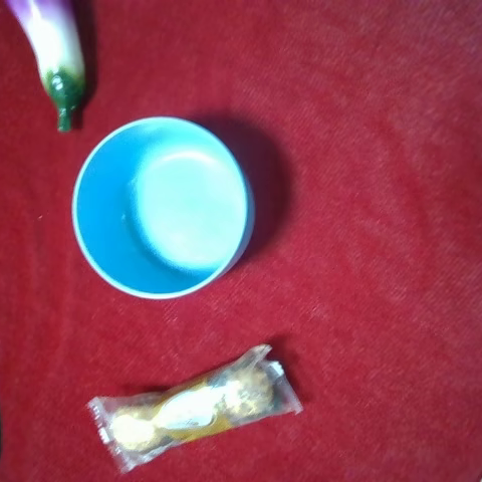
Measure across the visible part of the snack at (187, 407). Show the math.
Real span ≈ 13.4 cm
Opposite edges: (101, 437), (283, 375)
Span in the image = √((283 - 101)² + (437 - 375)²) = 192 px
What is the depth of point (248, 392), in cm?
38.6
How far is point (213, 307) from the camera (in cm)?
42.6
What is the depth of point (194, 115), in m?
0.434
